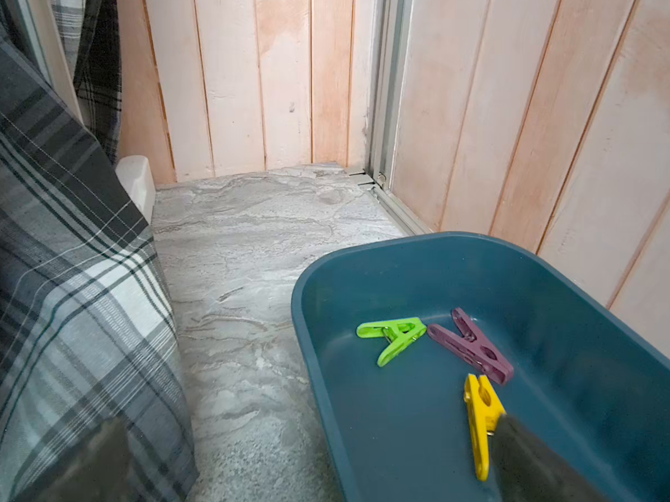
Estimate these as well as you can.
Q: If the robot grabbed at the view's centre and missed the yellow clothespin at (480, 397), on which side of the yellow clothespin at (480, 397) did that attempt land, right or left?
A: Left.
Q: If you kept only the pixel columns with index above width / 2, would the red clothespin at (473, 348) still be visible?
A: Yes.
